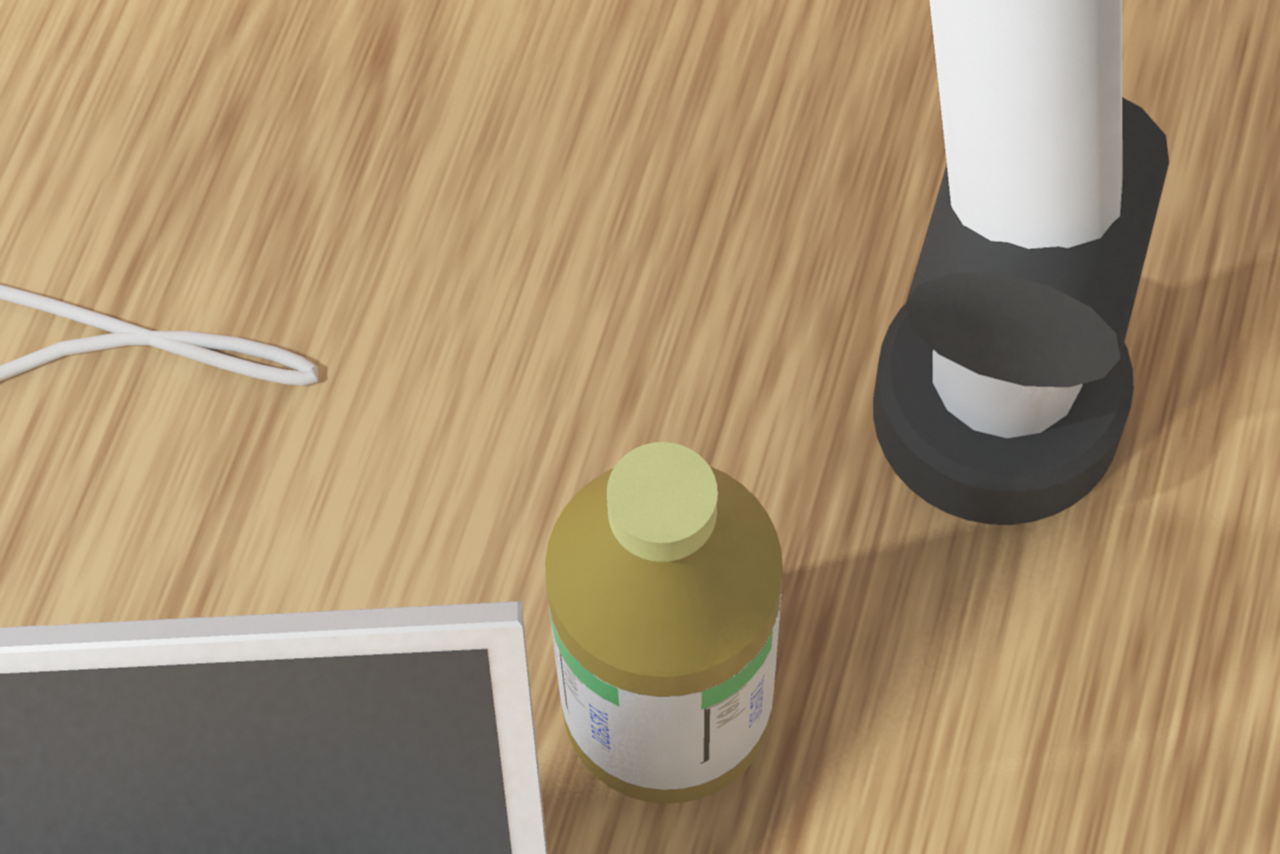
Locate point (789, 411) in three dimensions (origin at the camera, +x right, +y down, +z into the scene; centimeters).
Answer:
(5.2, -0.5, 91.2)

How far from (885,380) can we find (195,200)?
26.2 centimetres

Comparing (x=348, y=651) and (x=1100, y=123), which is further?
(x=1100, y=123)

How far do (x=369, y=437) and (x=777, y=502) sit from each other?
0.142m

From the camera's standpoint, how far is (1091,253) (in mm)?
762

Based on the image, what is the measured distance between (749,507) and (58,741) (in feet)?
0.679

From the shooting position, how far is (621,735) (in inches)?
31.47

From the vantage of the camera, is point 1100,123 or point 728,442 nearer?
point 1100,123

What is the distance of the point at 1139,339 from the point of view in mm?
921

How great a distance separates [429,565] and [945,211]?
223mm

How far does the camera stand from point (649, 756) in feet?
2.657

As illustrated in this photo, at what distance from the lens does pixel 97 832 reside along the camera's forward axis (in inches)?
27.74

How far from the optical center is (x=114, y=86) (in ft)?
3.199

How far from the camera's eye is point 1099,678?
2.844ft

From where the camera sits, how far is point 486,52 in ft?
3.211

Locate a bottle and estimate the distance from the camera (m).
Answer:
[665,624], 0.737 m

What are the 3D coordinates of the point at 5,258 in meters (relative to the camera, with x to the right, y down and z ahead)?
(-0.227, -0.060, 0.944)

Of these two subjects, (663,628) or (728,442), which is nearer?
(663,628)
